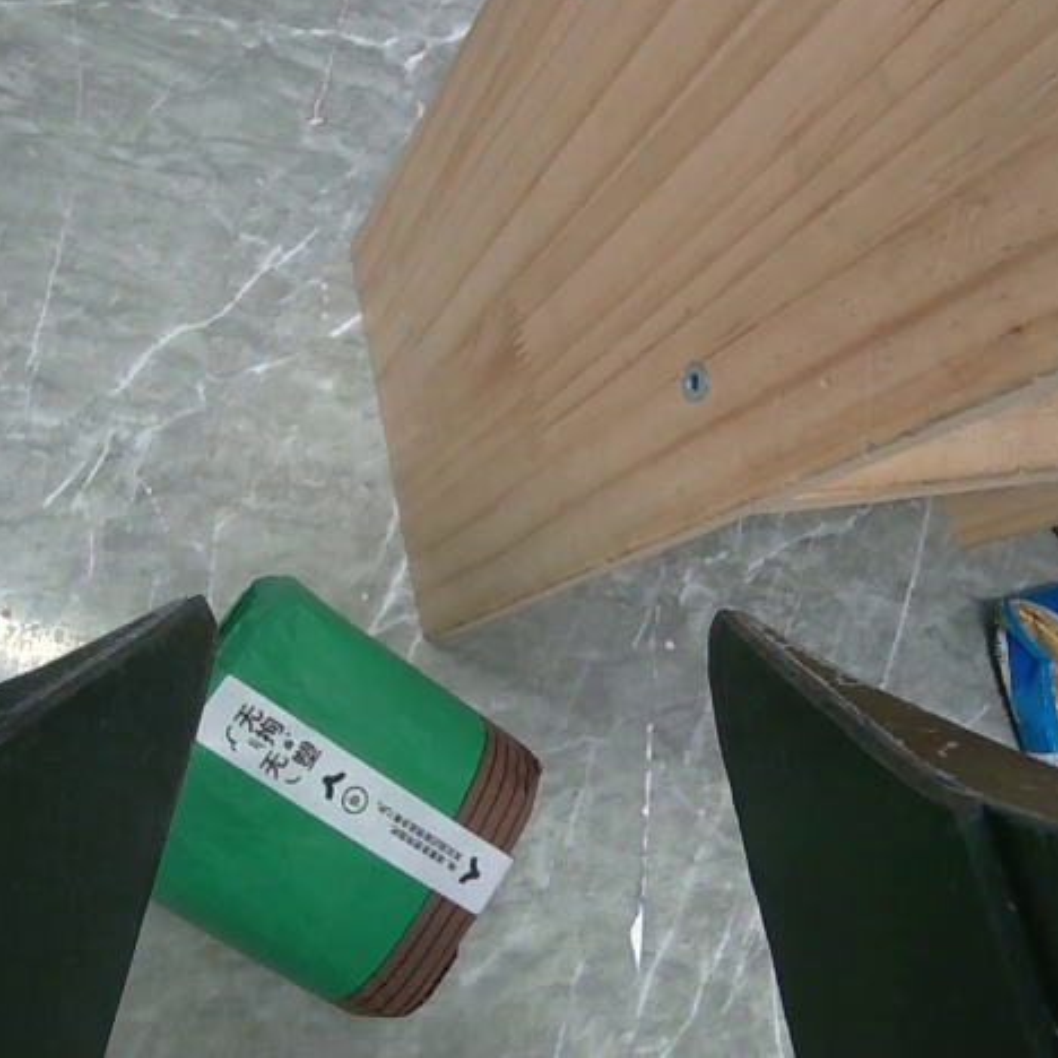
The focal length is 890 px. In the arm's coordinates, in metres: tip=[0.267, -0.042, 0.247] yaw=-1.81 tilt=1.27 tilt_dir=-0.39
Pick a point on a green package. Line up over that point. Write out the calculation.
Green package: pixel (265, 871)
Where the gripper would land: (278, 714)
Offset right in the picture ≈ 0.003 m
Offset up in the picture ≈ -0.042 m
Picture right, in the arm's axes = (cos(yaw), sin(yaw)) = (cos(-1.81), sin(-1.81)) = (-0.237, -0.972)
Picture up, in the arm's axes = (-sin(yaw), cos(yaw)) = (0.972, -0.237)
Move = offset right * picture right + offset up * picture up = 0.003 * (-0.237, -0.972) + (-0.042) * (0.972, -0.237) = (-0.042, 0.007) m
Goal = tip + move = (0.267, -0.042) + (-0.042, 0.007) = (0.225, -0.035) m
Length of the move = sqrt((-0.042)^2 + 0.007^2) = 0.043 m
Lined up already (within 0.02 m)? 0.043 >= 0.02, so no
